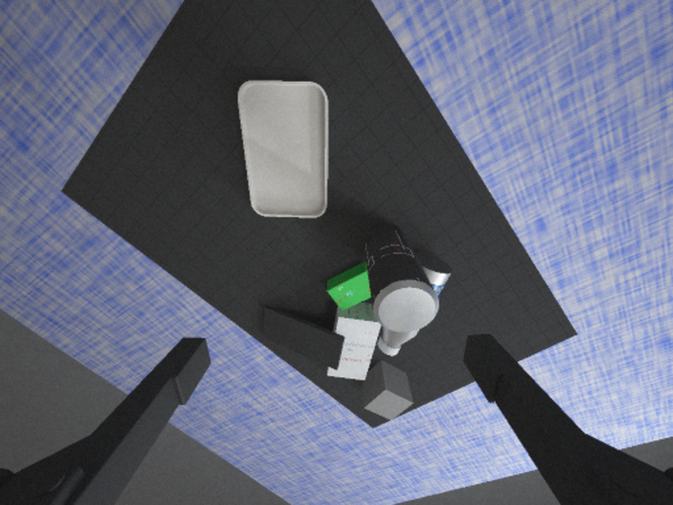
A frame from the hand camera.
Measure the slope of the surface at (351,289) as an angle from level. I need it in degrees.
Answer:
0
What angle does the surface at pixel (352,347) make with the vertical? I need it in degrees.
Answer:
90
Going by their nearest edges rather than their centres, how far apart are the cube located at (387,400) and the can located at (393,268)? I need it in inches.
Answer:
7
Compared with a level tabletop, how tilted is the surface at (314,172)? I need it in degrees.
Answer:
0
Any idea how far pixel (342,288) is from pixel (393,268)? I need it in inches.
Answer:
5
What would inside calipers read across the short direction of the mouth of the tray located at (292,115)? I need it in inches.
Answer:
3
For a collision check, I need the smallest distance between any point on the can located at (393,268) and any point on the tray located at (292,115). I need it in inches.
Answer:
2
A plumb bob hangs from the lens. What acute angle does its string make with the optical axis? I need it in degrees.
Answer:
27
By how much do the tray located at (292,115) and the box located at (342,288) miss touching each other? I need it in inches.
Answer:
3
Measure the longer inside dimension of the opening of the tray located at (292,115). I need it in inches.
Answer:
5
